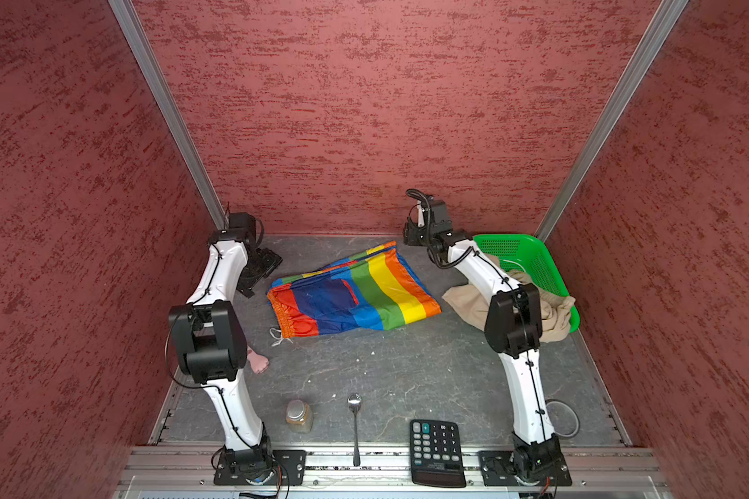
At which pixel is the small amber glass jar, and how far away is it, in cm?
(299, 416), 72.3 cm
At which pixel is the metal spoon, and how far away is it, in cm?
(355, 401), 84.4 cm
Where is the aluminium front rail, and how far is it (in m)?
(162, 469), 0.762 m
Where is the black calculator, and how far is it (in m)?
(437, 454), 0.755 m
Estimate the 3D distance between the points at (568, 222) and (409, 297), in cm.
61.9
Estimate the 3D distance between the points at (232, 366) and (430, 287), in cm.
72.7
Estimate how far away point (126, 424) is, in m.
0.76
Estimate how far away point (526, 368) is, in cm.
63.5
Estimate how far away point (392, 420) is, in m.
0.82
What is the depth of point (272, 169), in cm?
104.4
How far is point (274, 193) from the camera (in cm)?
111.8
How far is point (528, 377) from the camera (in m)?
0.64
